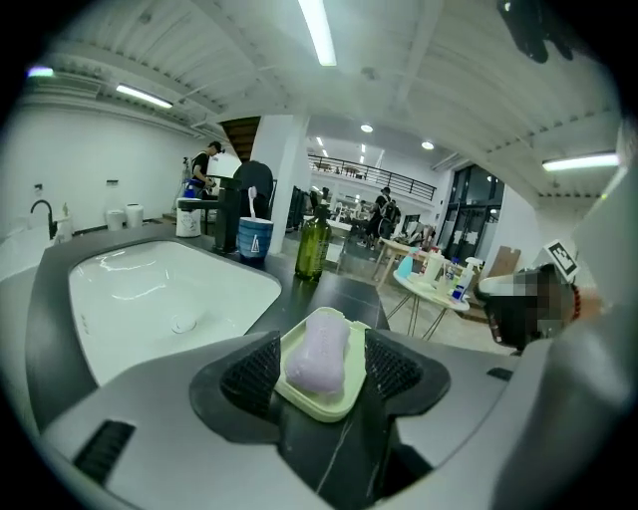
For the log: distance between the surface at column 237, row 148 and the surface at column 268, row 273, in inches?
185.8 inches

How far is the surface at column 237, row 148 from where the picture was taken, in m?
3.245 metres

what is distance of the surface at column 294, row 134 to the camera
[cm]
203.2 centimetres

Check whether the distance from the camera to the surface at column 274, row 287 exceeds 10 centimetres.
yep

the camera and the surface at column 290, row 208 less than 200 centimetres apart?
nope

